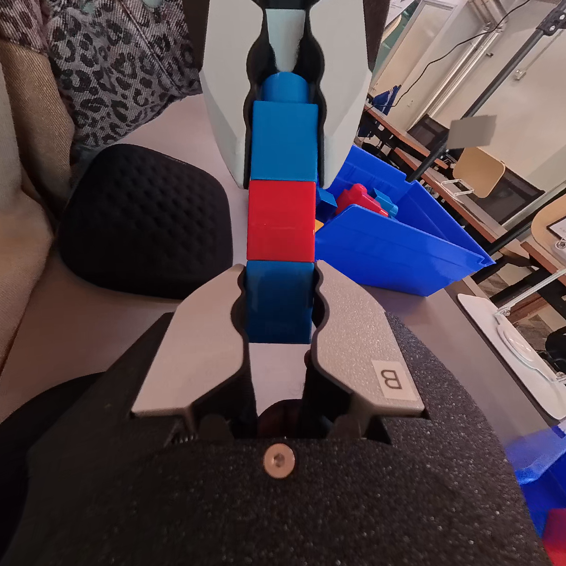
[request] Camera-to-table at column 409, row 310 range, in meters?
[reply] approximately 0.37 metres
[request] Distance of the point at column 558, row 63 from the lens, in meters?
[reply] approximately 3.63 metres
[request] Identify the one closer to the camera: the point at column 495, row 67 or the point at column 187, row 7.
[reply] the point at column 187, row 7
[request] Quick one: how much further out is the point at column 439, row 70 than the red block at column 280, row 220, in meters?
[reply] approximately 4.74 metres
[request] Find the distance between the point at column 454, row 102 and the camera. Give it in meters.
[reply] approximately 4.76 metres
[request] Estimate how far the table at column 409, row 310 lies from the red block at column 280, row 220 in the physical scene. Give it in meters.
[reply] approximately 0.32 metres
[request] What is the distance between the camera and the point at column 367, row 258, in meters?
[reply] approximately 0.30 metres
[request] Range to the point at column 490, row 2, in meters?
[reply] approximately 3.83 metres
